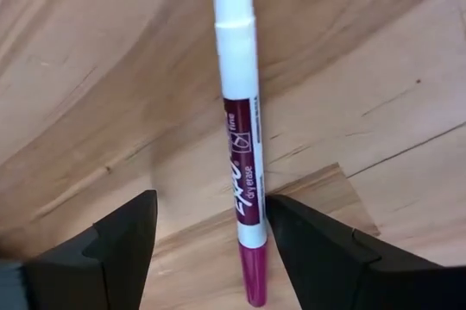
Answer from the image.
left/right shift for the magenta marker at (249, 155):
right by 0.005m
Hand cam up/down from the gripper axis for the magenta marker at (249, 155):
up
